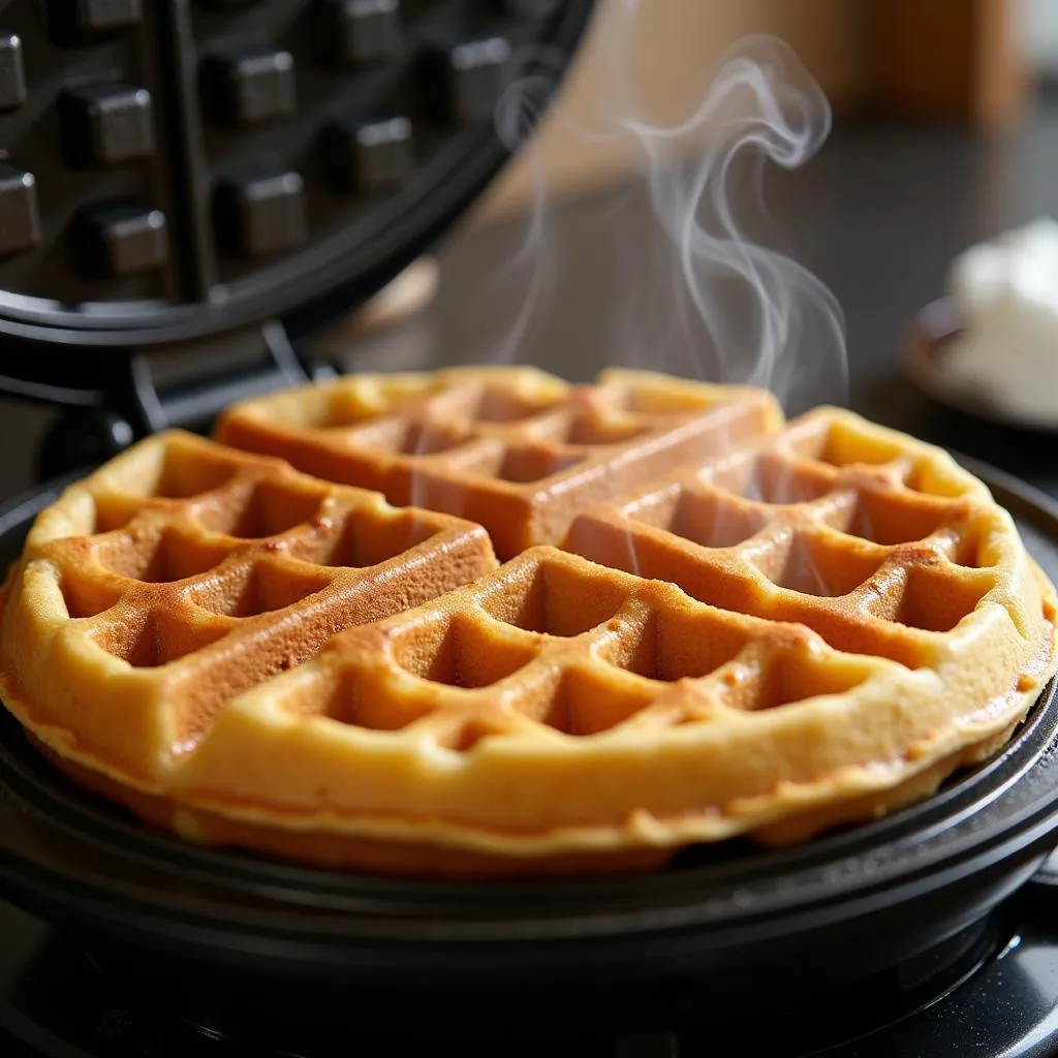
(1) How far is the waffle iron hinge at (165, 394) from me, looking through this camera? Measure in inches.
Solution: about 21.0 in
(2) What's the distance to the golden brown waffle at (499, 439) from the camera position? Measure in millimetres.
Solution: about 506 mm
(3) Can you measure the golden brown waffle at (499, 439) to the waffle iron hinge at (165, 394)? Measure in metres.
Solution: about 0.076 m
